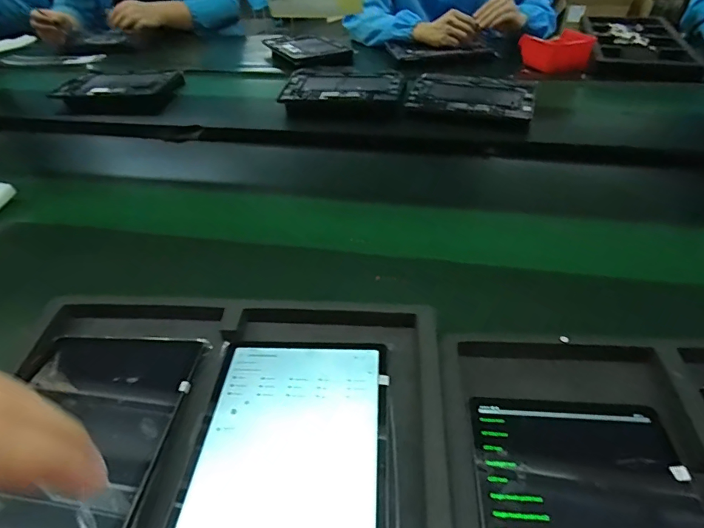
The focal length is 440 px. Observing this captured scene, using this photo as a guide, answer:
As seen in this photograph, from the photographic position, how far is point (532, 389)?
424mm

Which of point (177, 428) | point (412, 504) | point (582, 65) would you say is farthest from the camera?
point (582, 65)

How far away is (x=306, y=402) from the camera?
0.412m

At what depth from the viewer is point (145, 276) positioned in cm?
64.5

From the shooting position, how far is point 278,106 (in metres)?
0.966

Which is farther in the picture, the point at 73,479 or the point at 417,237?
the point at 417,237

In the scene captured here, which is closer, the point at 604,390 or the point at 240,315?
the point at 604,390

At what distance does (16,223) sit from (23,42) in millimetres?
1026

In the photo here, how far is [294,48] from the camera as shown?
1.175 metres

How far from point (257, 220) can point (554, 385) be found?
479mm

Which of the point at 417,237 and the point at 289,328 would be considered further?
the point at 417,237

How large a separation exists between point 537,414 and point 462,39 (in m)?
0.983

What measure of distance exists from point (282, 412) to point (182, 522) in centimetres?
11.3

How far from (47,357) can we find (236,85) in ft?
2.957

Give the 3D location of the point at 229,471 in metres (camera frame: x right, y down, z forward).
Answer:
(-0.102, 0.173, 0.368)

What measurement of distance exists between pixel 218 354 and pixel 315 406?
12.7 centimetres

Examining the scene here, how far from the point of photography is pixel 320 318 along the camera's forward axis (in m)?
0.495

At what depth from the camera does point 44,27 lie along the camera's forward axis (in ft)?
3.929

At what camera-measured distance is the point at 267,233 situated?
687 mm

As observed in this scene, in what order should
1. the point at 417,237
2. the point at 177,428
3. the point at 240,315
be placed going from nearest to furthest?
the point at 177,428 < the point at 240,315 < the point at 417,237

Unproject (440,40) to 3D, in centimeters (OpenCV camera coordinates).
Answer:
(22.1, -55.7, 110.2)

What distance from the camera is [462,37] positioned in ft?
3.577

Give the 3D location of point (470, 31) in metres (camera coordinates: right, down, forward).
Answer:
(0.290, -0.569, 1.078)
